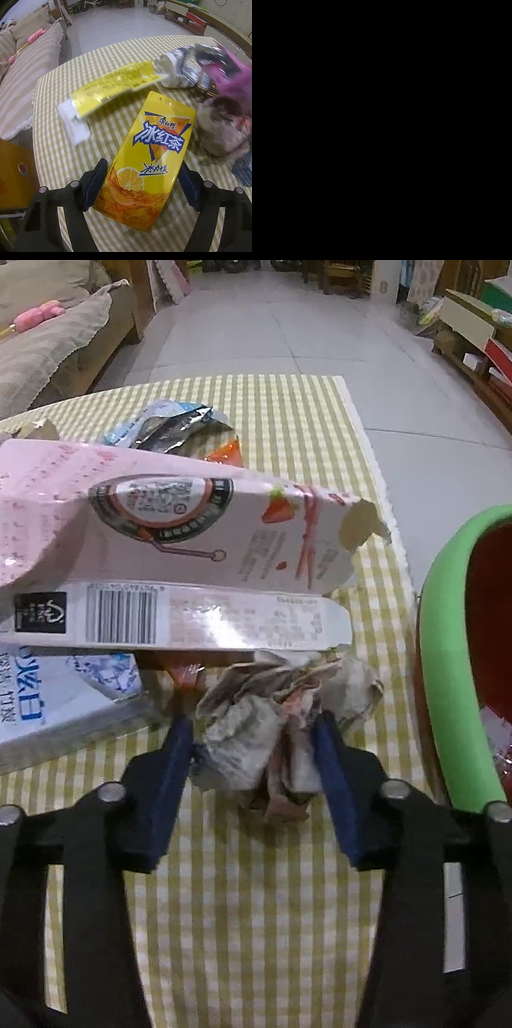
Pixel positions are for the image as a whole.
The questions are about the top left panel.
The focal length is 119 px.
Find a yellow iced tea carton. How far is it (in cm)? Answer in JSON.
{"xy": [147, 155], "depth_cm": 10.0}
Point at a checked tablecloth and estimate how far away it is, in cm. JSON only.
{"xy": [60, 155], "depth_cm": 13.1}
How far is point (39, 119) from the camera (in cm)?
14.8
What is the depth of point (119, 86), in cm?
12.0
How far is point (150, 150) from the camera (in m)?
0.102
